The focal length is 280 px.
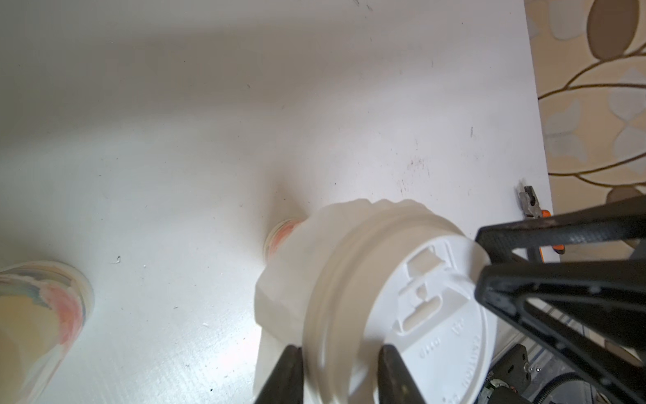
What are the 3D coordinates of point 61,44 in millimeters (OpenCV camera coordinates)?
(-177, -100, 199)

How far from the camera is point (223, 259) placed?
0.243 m

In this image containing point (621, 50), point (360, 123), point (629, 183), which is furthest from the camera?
point (629, 183)

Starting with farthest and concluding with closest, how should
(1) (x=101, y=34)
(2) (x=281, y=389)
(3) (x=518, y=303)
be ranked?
(1) (x=101, y=34)
(3) (x=518, y=303)
(2) (x=281, y=389)

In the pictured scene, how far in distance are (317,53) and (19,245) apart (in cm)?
26.6

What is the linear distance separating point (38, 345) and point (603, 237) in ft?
0.799

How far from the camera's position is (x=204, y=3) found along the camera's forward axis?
0.232m

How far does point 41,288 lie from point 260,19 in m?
0.236

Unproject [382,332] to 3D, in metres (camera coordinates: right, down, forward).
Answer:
(0.020, 0.042, 0.092)

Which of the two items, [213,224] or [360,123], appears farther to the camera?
[360,123]

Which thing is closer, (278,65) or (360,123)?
(278,65)

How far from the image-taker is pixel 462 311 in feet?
0.368

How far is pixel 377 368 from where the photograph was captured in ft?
0.289

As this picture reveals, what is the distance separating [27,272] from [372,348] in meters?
0.199

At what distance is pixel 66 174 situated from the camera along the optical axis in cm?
20.2

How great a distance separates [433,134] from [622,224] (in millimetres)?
251

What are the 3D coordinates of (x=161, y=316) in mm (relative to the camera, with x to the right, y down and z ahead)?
(-127, 85, 227)

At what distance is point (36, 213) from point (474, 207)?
438 millimetres

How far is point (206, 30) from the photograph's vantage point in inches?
9.19

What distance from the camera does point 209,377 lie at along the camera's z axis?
0.795ft

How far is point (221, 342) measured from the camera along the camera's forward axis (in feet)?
0.805

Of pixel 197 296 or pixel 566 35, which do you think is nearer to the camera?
pixel 197 296

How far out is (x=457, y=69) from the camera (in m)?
0.350
